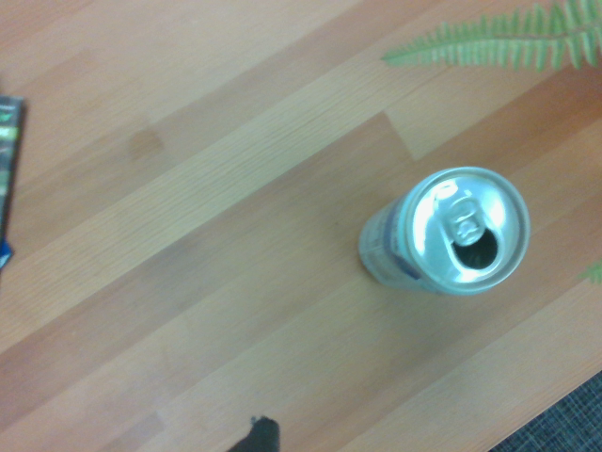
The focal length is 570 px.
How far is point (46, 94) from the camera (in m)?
0.37
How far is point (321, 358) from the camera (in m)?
0.36
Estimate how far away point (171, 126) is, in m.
0.37
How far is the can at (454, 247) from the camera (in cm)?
23.9
